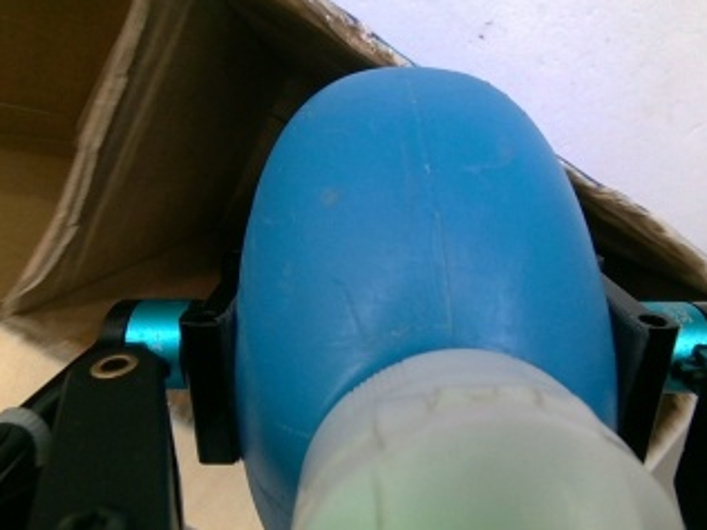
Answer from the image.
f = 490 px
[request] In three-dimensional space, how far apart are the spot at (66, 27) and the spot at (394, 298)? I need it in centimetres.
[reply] 23.6 cm
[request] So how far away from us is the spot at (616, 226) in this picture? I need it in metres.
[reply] 0.107 m
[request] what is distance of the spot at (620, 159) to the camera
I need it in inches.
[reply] 10.0 in
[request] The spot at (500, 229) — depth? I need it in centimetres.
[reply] 7.5 cm
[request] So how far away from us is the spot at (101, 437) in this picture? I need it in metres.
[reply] 0.059 m
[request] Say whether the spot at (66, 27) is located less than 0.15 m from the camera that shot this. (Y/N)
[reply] N
